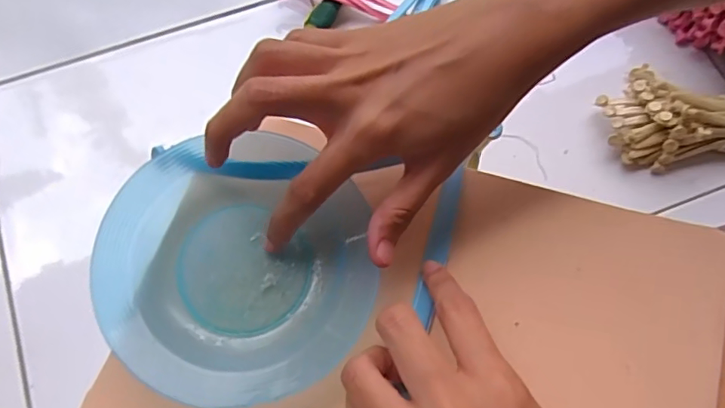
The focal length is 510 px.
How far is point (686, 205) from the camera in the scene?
1.809ft

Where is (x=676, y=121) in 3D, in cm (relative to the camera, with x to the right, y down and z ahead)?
(31.2, -8.3, 53.4)

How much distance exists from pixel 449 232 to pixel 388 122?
79mm

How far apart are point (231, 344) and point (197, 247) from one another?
51 mm

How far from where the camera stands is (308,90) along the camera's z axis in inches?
8.41

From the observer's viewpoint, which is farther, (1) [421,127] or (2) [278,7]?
(2) [278,7]

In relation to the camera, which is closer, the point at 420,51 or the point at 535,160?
the point at 420,51

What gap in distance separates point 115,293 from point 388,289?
13.0 centimetres

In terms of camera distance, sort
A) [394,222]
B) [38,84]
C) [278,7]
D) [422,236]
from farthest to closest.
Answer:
1. [278,7]
2. [38,84]
3. [422,236]
4. [394,222]

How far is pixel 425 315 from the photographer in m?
0.243

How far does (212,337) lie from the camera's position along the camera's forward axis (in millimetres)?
240

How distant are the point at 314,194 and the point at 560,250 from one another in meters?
0.132

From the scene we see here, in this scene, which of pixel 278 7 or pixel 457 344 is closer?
pixel 457 344

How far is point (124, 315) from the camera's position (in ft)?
0.751

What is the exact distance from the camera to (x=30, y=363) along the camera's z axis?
0.469 m

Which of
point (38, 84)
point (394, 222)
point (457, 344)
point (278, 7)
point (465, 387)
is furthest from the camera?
point (278, 7)

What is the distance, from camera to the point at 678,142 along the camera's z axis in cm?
52.7

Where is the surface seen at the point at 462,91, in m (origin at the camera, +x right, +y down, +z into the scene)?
(0.041, -0.046, 0.217)

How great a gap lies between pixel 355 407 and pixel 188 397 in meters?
0.074

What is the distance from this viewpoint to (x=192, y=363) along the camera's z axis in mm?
229

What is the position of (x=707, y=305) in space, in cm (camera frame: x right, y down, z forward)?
(16.8, 5.0, 25.9)

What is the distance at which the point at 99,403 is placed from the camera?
230 mm
